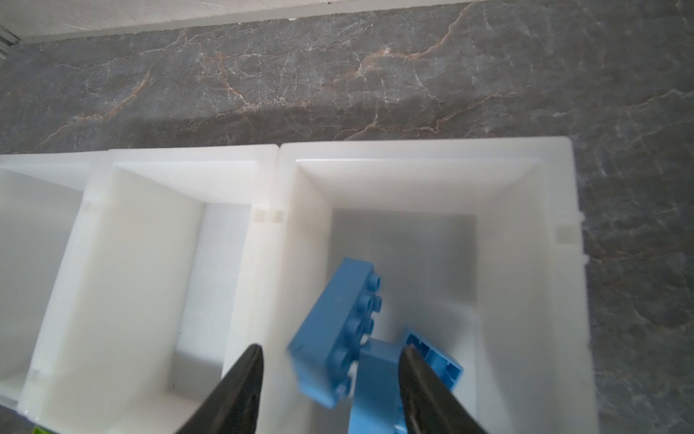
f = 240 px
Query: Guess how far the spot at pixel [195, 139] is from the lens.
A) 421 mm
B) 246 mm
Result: B
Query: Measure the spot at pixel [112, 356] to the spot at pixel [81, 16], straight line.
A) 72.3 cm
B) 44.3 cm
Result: B
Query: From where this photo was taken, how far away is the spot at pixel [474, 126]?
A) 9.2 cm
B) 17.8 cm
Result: B
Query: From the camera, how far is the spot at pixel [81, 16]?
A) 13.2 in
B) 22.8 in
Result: A
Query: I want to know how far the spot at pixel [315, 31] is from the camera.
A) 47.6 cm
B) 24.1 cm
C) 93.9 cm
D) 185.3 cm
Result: B
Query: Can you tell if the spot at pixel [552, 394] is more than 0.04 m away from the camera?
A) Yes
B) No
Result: A
